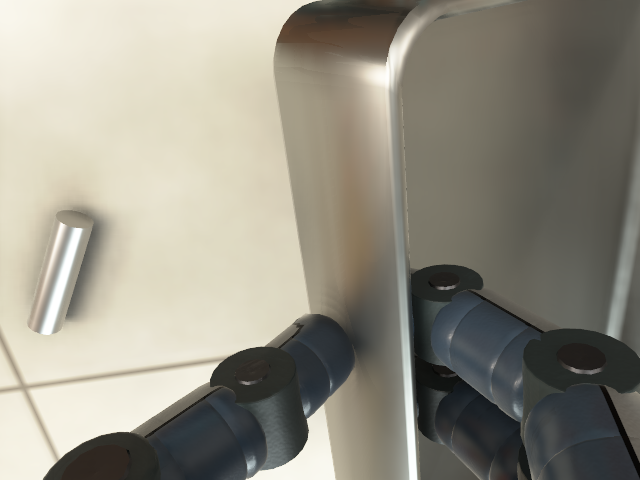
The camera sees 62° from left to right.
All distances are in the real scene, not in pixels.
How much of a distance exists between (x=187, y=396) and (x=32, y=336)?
0.222 metres

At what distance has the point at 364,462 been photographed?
121 mm

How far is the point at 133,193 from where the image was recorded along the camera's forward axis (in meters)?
0.244

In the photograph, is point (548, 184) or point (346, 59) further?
point (548, 184)

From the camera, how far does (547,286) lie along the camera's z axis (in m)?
0.176

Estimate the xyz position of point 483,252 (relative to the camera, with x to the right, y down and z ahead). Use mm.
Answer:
(46, 4, 149)

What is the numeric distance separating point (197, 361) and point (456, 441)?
21.2 cm

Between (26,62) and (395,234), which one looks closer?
(395,234)

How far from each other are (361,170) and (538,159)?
0.290ft

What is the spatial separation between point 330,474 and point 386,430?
0.785 feet

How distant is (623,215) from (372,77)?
0.512 feet

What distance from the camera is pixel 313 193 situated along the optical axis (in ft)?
0.319

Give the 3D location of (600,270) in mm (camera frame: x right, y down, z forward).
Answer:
(102, 11, 195)

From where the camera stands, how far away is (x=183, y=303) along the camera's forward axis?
26.9cm

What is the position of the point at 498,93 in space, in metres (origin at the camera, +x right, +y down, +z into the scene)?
(0.044, -0.036, 0.132)

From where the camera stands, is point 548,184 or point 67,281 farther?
point 67,281

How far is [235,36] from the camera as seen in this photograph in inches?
8.60

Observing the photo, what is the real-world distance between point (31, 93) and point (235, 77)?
86 millimetres

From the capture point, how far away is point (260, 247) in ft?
0.847

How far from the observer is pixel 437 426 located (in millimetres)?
99

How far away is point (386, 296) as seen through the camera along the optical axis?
8.9cm

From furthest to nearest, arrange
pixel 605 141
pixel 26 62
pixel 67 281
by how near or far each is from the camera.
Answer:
1. pixel 67 281
2. pixel 26 62
3. pixel 605 141

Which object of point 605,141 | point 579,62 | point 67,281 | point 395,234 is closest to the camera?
point 395,234
